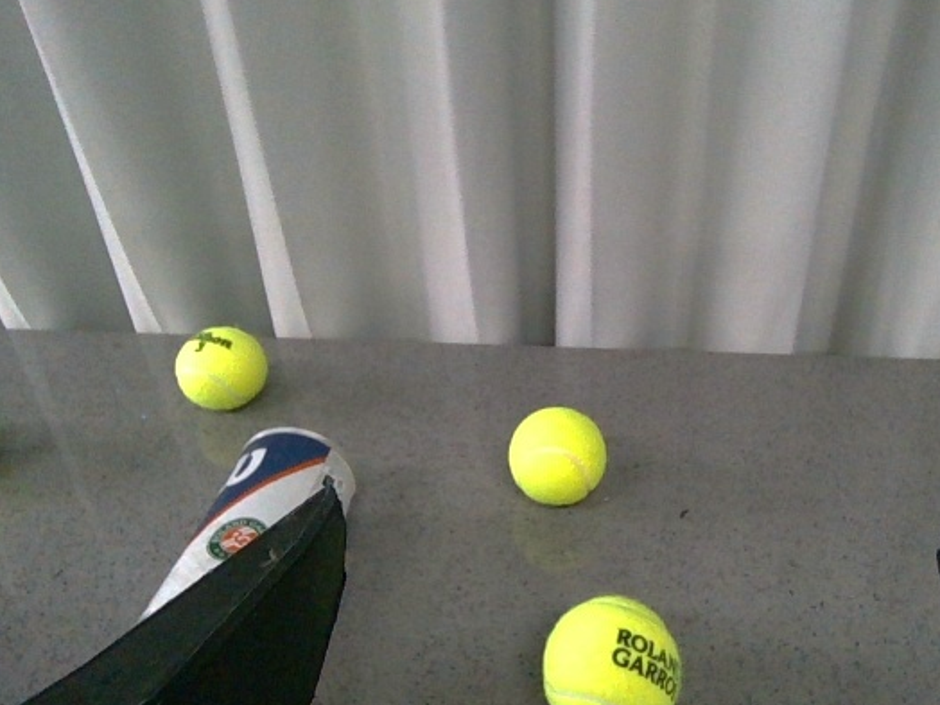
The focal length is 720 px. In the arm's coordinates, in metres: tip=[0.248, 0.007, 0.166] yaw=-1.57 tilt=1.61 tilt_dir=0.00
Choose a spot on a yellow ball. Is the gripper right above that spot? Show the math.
Yellow ball: at (614, 671)
Where the gripper would land: below the image
Error right in the image ~ 0.005 m
Error up in the image ~ 0.143 m
Image right, in the arm's axes = (cos(yaw), sin(yaw)) = (cos(-1.57), sin(-1.57)) = (0.001, -1.000)
Image up, in the arm's axes = (-sin(yaw), cos(yaw)) = (1.000, 0.001)
Move = error right * image right + error up * image up = 0.005 * (0.001, -1.000) + 0.143 * (1.000, 0.001) = (0.143, -0.005) m
Goal = tip + move = (0.248, 0.007) + (0.143, -0.005) = (0.391, 0.002) m
Length of the move = sqrt(0.143**2 + (-0.005)**2) = 0.143 m
Lined up (within 0.02 m)? 0.143 >= 0.02, so no
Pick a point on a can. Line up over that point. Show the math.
Can: at (287, 465)
Where the gripper would land: below the image
Error right in the image ~ -0.185 m
Error up in the image ~ 0.268 m
Image right, in the arm's axes = (cos(yaw), sin(yaw)) = (cos(-1.57), sin(-1.57)) = (0.001, -1.000)
Image up, in the arm's axes = (-sin(yaw), cos(yaw)) = (1.000, 0.001)
Move = error right * image right + error up * image up = -0.185 * (0.001, -1.000) + 0.268 * (1.000, 0.001) = (0.268, 0.185) m
Goal = tip + move = (0.248, 0.007) + (0.268, 0.185) = (0.516, 0.192) m
Length of the move = sqrt(0.268**2 + 0.185**2) = 0.326 m
Lined up to begin with (within 0.02 m)? 0.326 >= 0.02, so no
